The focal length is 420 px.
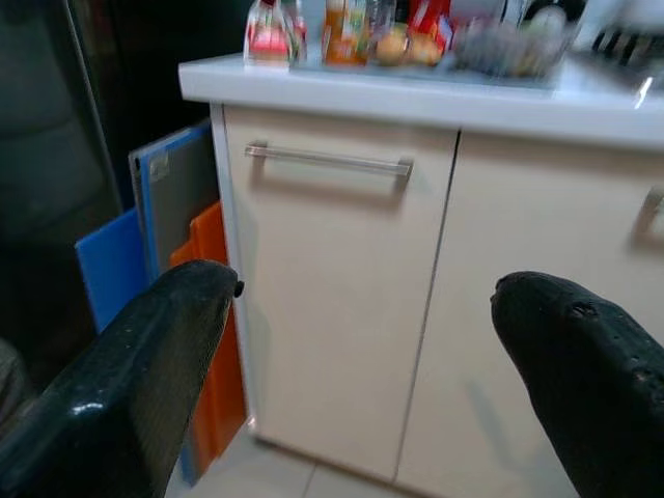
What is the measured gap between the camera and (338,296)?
2.019 ft

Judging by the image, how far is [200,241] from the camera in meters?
0.599

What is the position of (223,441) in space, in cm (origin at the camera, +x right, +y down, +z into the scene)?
(-21.8, 40.3, 85.6)

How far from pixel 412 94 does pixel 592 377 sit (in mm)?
412

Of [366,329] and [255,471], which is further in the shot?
[255,471]

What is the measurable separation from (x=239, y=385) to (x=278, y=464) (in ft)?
0.671

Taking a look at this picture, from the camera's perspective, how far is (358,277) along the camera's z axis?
0.586m

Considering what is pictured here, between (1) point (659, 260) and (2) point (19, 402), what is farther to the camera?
(2) point (19, 402)

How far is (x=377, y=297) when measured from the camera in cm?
59.1

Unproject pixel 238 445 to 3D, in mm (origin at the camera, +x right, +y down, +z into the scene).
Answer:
(-205, 447, 930)

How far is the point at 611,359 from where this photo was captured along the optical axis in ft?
0.211

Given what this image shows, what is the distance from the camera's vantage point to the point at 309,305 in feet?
2.119

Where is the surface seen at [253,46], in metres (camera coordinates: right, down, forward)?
(-0.100, -0.258, 0.546)

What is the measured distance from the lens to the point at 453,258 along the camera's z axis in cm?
52.1

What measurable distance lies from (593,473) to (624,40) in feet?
2.335

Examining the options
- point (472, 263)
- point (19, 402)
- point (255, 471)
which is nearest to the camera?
point (472, 263)

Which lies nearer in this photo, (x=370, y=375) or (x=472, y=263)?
(x=472, y=263)

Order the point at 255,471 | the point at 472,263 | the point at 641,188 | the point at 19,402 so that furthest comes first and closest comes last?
1. the point at 255,471
2. the point at 19,402
3. the point at 472,263
4. the point at 641,188

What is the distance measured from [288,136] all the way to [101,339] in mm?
474

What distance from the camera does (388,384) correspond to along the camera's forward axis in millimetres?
674

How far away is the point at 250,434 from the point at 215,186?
61.0 centimetres

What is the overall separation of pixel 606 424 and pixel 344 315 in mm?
571

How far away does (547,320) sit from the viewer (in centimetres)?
8.0
